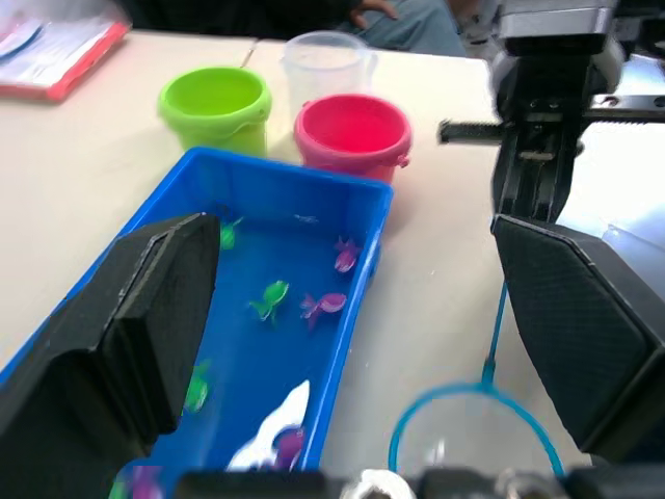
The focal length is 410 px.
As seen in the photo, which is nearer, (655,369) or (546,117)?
(655,369)

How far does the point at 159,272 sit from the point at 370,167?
0.941ft

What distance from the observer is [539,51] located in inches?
7.58

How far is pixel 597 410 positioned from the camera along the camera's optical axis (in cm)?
6.4

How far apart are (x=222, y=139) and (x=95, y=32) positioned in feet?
1.417

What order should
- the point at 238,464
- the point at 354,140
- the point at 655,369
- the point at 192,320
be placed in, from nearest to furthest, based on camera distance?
the point at 655,369
the point at 192,320
the point at 238,464
the point at 354,140

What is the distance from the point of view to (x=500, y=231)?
99 millimetres

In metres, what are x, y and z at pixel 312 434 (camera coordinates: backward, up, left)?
(-0.204, -0.095, 0.011)

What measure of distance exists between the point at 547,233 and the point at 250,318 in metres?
0.260

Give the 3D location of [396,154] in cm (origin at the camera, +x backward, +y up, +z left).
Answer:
(-34.2, 7.8, -5.3)

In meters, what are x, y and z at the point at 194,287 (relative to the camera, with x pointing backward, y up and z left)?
(-0.079, -0.008, 0.027)

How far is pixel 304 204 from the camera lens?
0.349 m

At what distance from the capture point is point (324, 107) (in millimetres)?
394

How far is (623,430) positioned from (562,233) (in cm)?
3.4

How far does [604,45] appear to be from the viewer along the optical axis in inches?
7.14

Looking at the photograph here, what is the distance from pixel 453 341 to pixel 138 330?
11.44 inches

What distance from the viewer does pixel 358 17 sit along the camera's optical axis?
37.09 inches

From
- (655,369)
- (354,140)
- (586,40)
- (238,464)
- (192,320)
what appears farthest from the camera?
(354,140)

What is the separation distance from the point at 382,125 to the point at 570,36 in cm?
22.4

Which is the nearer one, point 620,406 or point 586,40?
point 620,406

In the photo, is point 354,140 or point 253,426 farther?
point 354,140

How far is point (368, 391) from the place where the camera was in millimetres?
283

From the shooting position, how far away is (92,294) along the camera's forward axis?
60 mm
